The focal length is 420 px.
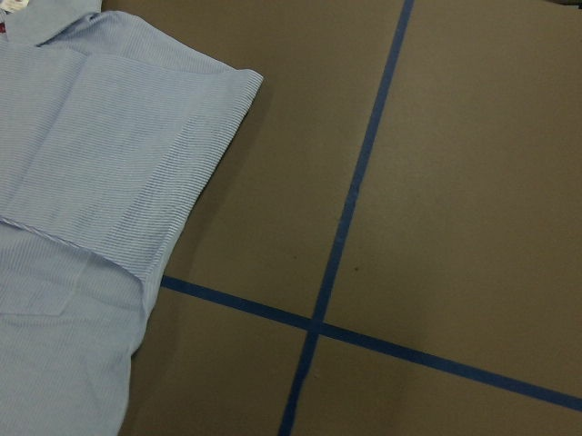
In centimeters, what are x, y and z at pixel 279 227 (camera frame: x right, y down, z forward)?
(-1.1, 1.0, 37.3)

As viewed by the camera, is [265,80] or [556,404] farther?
[265,80]

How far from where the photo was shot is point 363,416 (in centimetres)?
32.8

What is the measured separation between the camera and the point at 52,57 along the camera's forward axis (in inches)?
16.50

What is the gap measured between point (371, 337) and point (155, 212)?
212 mm

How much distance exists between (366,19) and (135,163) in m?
0.28

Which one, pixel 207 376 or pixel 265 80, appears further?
pixel 265 80

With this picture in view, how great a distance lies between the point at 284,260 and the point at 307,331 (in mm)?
63

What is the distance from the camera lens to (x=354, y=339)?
34.5 cm

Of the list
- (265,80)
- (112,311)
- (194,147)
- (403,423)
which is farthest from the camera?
(265,80)

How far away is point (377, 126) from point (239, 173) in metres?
0.14

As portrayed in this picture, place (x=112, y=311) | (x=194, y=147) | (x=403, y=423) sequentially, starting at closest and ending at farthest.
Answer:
(x=403, y=423) < (x=112, y=311) < (x=194, y=147)

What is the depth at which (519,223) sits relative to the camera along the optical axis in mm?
375

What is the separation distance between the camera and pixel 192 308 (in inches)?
13.84

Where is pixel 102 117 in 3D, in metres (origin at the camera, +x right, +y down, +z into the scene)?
(-0.181, -0.095, 0.401)

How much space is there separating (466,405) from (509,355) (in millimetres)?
54

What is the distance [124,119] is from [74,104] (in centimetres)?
5.0

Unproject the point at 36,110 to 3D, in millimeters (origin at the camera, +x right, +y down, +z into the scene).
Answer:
(-244, -102, 401)

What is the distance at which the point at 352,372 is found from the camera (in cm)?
33.7

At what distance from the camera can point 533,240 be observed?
37.1 cm

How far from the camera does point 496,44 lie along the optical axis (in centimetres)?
43.3

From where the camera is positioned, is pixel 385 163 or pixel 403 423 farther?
pixel 385 163

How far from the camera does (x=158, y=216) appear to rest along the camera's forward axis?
0.36 metres
